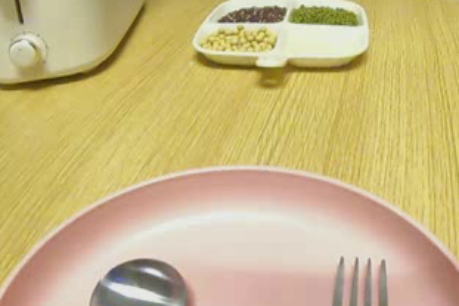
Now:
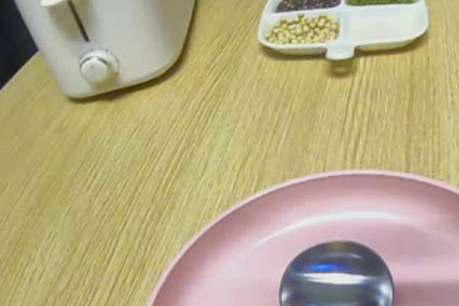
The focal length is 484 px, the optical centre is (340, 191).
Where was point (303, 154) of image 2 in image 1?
[212, 155]
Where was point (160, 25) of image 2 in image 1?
[97, 19]
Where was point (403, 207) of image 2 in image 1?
[308, 213]
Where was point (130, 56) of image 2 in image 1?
[60, 45]
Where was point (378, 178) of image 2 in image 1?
[284, 177]
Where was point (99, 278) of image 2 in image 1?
out of view
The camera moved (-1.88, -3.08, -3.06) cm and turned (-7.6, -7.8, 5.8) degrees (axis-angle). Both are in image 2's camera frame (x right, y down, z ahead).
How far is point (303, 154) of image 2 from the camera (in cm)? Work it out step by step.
In image 1: (212, 155)
Lens distortion: too large to triangulate
Estimated depth ≈ 33.4 cm
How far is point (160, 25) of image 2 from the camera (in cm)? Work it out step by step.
In image 1: (97, 19)
Lens distortion: too large to triangulate
Estimated depth ≈ 38.2 cm
